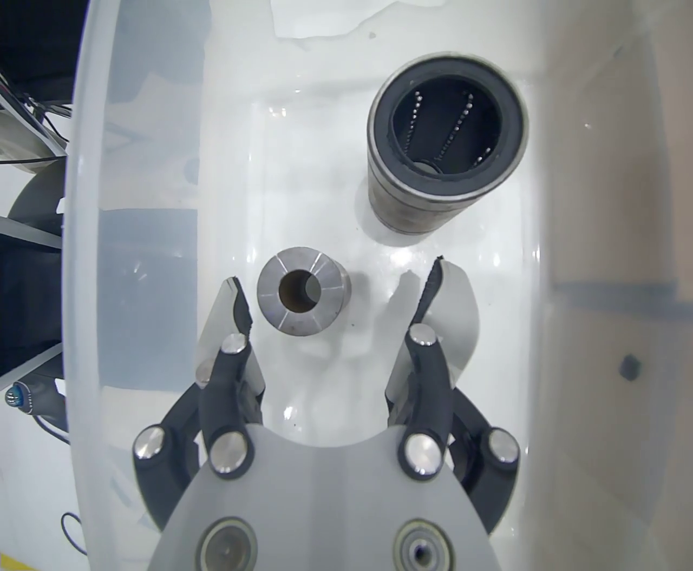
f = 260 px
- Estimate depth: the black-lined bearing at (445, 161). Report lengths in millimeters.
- 130 mm
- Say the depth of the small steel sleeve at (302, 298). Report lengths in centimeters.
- 11.8 cm
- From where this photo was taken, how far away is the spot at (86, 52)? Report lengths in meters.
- 0.069 m
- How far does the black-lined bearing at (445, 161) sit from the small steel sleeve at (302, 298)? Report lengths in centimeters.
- 9.9 cm
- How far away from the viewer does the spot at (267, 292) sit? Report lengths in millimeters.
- 110 mm
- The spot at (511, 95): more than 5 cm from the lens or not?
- Yes
